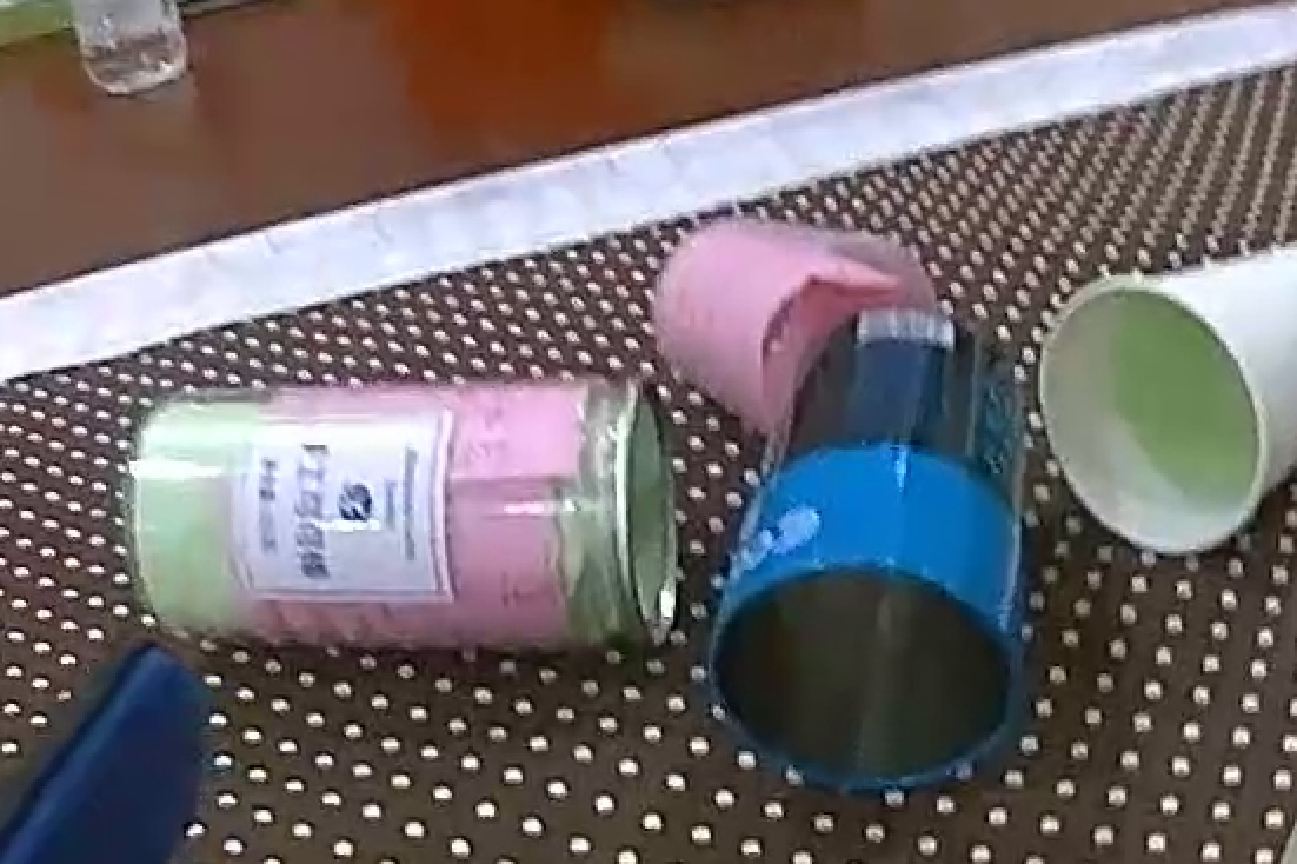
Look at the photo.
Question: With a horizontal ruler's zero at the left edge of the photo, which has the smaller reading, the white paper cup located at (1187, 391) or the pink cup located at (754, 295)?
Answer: the pink cup

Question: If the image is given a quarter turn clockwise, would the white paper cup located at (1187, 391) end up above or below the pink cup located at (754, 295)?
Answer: below

